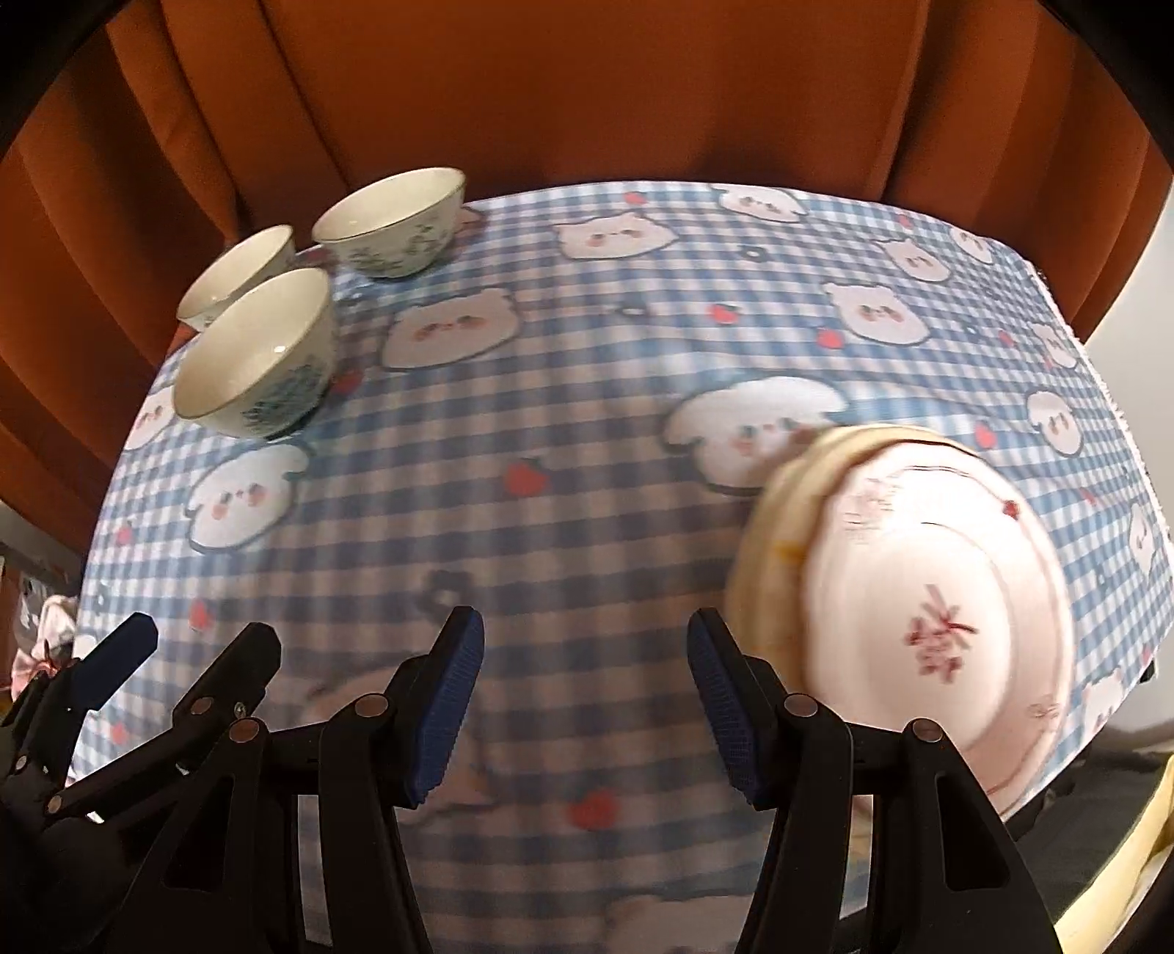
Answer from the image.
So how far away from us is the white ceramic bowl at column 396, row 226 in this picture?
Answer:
9.7 inches
